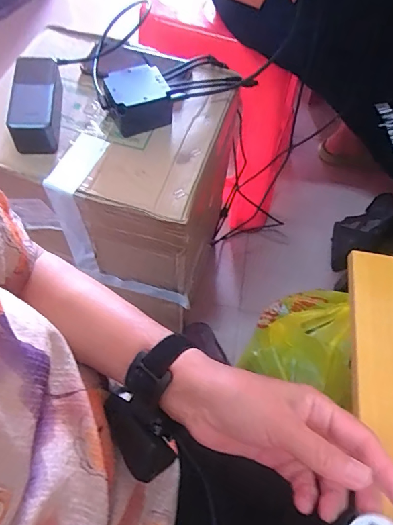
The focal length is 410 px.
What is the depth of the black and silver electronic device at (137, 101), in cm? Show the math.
Opposite edges: (130, 67), (148, 131)
True span: about 9.1 cm
Apparent span = sqrt((148 - 130)^2 + (131 - 67)^2) = 66 px
Depth = focal length * true span / apparent span = 410 * 9.1 / 66 = 56.5 cm
